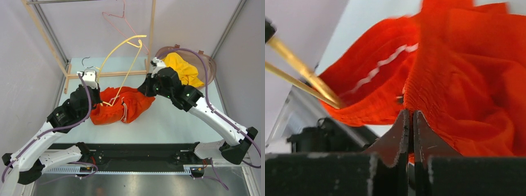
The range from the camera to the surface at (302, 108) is 73 centimeters.
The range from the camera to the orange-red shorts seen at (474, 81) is 37 centimeters.
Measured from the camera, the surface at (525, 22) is 38 centimeters away.
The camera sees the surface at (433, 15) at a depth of 47 centimeters.
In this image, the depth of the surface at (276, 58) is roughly 69 centimeters.
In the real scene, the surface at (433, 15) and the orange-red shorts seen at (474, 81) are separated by 19 centimeters, point to point.
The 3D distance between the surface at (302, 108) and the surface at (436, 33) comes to 50 centimeters.
